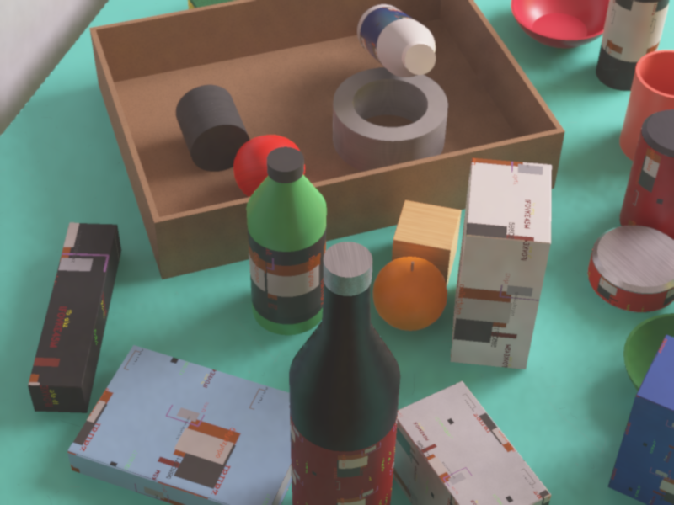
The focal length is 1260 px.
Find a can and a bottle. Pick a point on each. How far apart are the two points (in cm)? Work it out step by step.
Can: pixel (633, 268), depth ≈ 113.1 cm
Bottle: pixel (397, 41), depth ≈ 121.9 cm
Offset in the image plane ≈ 30.3 cm
Depth offset = 121.9 - 113.1 = 8.8 cm
Distance = sqrt(offset in the image plane^2 + depth offset^2) = sqrt(30.3^2 + 8.8^2) = 31.6 cm
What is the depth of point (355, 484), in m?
0.885
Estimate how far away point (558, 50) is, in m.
1.408
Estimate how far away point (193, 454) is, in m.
0.998
